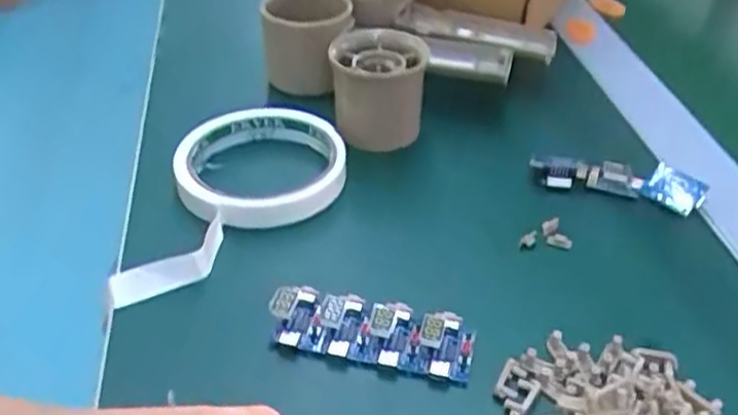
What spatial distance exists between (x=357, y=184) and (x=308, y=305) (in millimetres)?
108

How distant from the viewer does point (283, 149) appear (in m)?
0.428

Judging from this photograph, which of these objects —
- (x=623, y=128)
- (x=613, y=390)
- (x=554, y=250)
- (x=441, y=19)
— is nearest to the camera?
(x=613, y=390)

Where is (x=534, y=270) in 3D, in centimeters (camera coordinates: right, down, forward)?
(8.5, 3.2, 38.0)

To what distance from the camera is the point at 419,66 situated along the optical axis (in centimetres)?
41.9

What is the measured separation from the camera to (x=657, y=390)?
11.38 inches

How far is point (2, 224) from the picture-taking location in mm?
856

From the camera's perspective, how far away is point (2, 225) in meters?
0.856

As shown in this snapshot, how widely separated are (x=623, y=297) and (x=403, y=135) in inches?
5.81

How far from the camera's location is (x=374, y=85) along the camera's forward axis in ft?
1.318

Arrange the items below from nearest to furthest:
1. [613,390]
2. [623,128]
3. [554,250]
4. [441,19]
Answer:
[613,390], [554,250], [623,128], [441,19]

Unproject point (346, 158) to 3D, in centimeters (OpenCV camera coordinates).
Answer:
(-1.2, -2.7, 41.4)

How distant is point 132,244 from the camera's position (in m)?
0.742

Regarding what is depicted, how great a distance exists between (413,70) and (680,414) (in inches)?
8.90

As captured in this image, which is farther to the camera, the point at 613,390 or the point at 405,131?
the point at 405,131

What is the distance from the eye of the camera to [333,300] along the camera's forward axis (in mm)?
327

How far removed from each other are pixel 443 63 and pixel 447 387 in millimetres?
206

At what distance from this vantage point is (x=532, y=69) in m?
0.446

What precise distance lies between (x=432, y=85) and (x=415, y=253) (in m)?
0.104

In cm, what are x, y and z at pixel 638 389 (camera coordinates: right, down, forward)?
(10.5, 7.1, 29.1)

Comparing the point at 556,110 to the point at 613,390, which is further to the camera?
the point at 556,110

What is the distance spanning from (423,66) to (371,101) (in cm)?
4.6

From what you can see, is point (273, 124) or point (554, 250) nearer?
point (554, 250)
